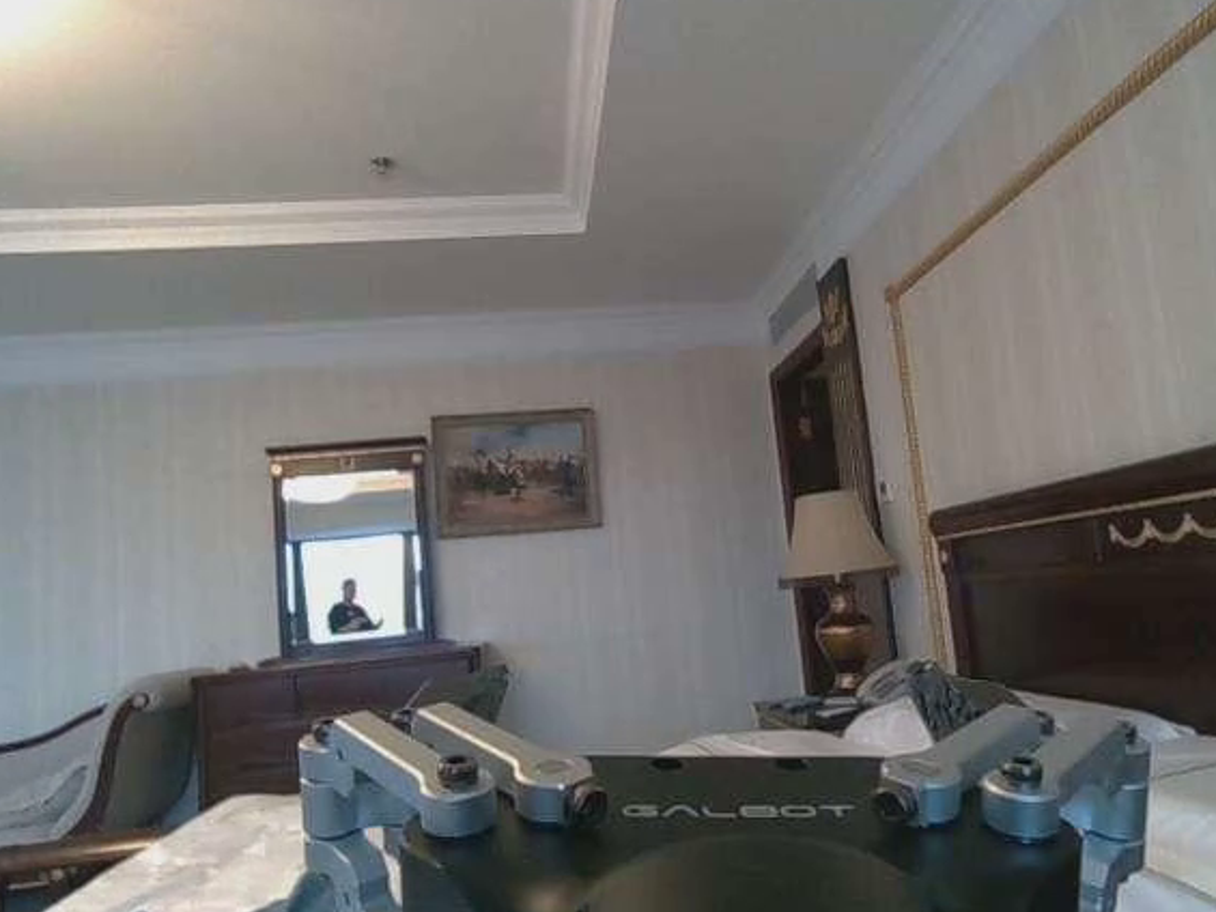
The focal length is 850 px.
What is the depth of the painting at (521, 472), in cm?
413.8
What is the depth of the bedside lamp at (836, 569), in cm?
298.8
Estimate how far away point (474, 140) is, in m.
2.867
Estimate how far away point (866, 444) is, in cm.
323.5
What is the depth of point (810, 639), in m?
4.137
